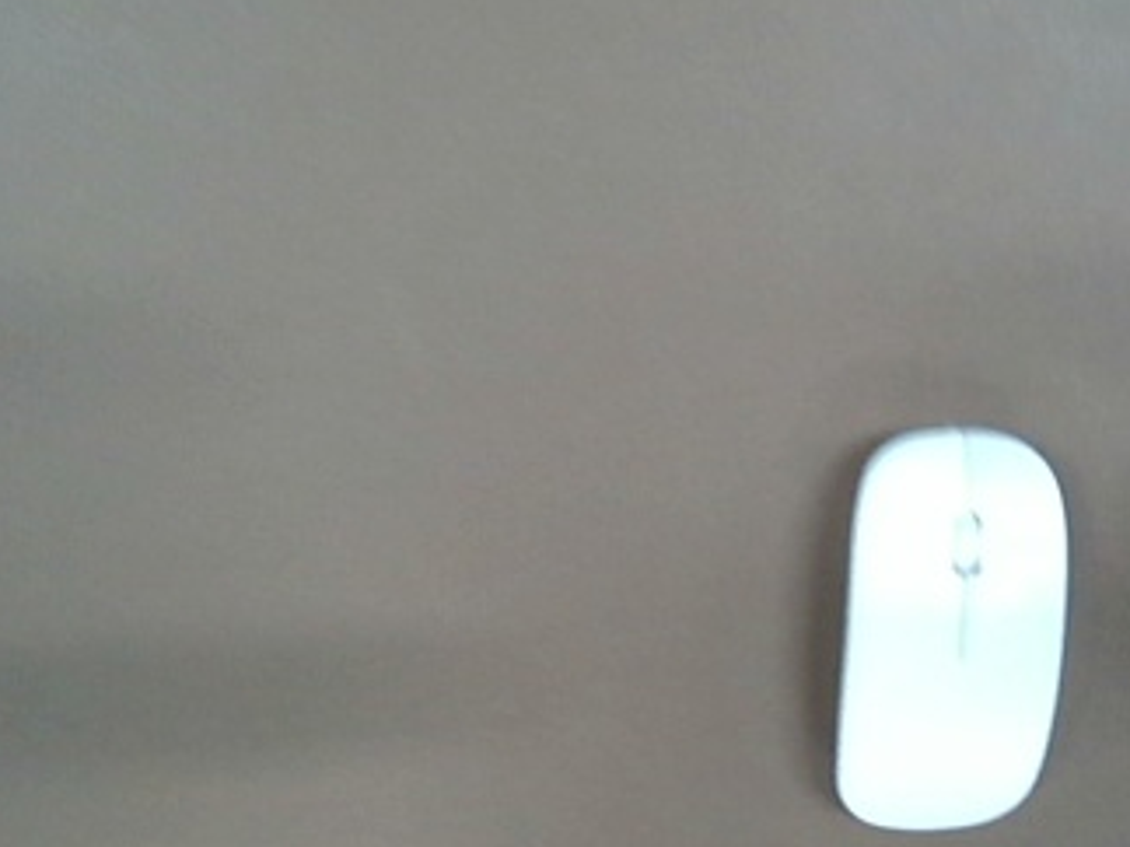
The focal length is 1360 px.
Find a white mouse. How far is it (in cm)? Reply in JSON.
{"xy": [960, 568], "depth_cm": 34.0}
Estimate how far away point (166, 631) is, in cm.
34.3
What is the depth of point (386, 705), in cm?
35.5
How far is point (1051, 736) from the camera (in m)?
0.38
